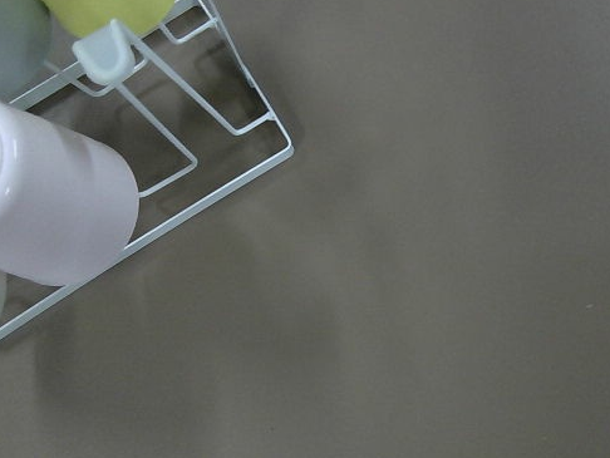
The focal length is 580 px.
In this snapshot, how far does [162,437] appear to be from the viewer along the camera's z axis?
0.353 m

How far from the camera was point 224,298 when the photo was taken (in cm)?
36.4

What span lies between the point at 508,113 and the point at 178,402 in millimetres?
271

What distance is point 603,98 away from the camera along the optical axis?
1.180ft

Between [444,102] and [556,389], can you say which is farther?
[444,102]

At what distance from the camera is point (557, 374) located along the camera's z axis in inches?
13.11

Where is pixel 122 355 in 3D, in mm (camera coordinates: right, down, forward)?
(-111, 77, 364)

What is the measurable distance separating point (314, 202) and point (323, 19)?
127 millimetres

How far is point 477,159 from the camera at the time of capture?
1.187 feet

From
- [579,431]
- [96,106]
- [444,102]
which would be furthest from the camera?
[96,106]

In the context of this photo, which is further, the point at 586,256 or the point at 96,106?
the point at 96,106

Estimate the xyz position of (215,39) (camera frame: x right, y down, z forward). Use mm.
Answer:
(-60, -128, 395)

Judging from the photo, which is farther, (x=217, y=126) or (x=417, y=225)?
(x=217, y=126)

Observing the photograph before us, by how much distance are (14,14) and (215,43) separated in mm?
133

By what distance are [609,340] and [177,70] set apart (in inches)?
12.57

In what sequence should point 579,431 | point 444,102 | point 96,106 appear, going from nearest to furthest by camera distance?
point 579,431 < point 444,102 < point 96,106

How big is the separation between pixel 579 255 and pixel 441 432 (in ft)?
0.438

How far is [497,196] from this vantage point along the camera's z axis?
0.356 meters

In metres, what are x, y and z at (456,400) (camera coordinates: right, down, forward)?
(0.088, 0.100, 0.337)

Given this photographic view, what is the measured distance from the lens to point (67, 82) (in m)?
0.399

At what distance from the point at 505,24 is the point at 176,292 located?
0.275 metres

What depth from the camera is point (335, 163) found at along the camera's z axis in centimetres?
37.2

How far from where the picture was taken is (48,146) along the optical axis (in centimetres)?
23.5
